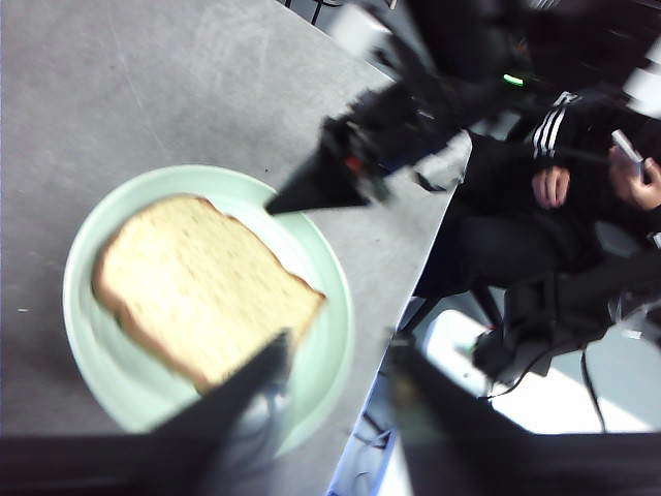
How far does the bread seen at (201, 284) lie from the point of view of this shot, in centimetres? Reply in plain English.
Along the camera's viewing axis, the bread seen at (201, 284) is 27.4 centimeters out.

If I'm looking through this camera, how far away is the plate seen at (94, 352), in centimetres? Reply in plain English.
The estimated depth of the plate seen at (94, 352) from the camera is 23.9 centimeters.

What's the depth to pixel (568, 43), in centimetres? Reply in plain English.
By my estimate, pixel (568, 43) is 23.7 centimeters from the camera.

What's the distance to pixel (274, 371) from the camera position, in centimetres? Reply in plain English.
The estimated depth of pixel (274, 371) from the camera is 10.1 centimeters.

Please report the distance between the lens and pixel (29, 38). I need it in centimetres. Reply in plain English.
The z-distance from the camera to pixel (29, 38) is 59.2 centimeters.

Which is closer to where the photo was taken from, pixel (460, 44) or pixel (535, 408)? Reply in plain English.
Checking pixel (460, 44) against pixel (535, 408), the one with less depth is pixel (460, 44).

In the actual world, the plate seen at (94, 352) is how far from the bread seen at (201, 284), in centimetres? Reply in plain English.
The plate seen at (94, 352) and the bread seen at (201, 284) sit about 6.5 centimeters from each other.

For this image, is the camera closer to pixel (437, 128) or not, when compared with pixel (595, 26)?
No

